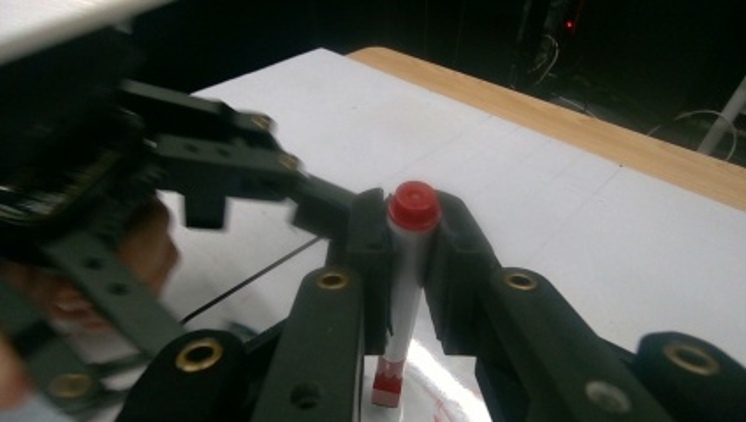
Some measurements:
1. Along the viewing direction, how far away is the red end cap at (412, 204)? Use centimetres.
8.3 cm
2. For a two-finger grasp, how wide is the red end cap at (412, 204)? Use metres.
0.011 m
